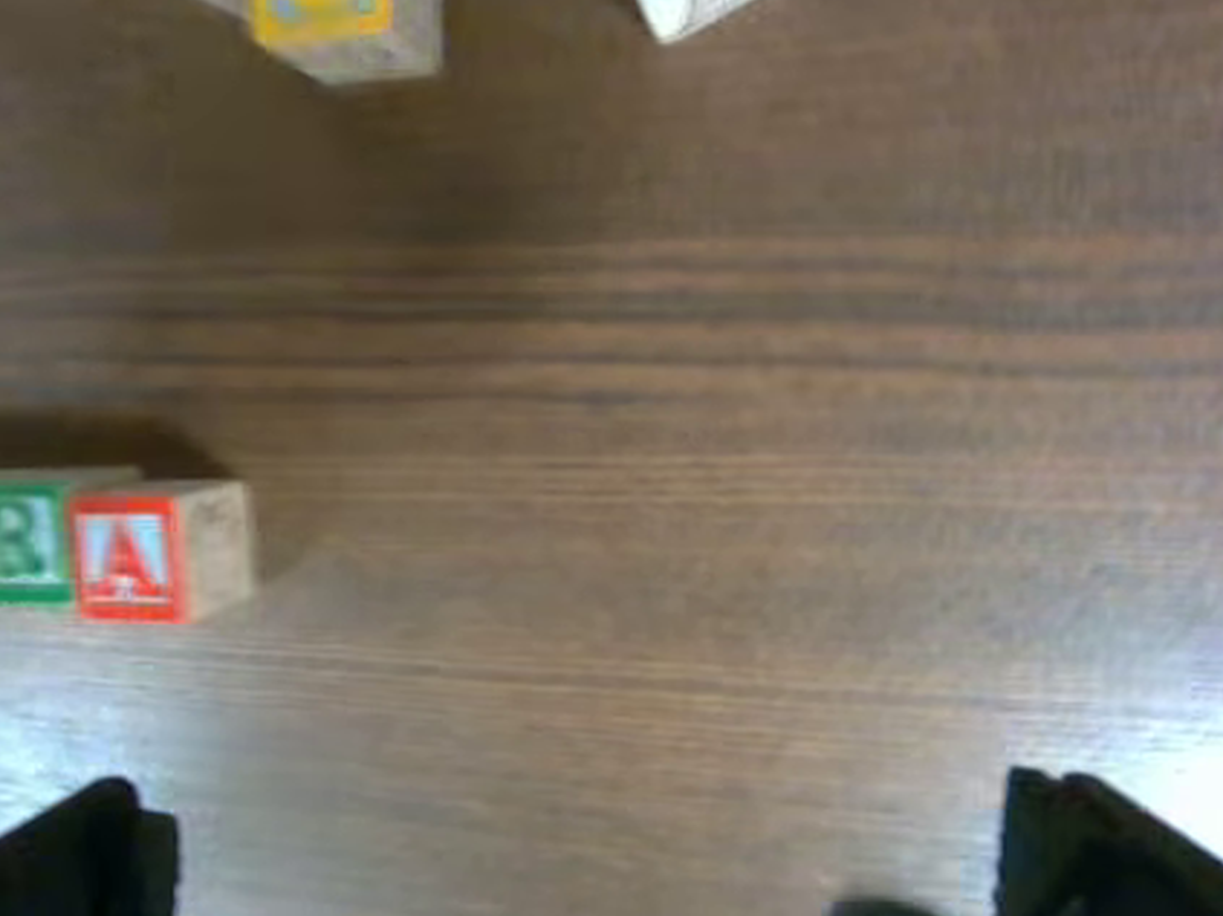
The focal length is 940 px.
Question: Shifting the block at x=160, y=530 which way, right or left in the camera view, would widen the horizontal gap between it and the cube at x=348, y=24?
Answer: left

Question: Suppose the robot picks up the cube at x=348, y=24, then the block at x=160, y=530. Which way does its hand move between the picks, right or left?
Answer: left

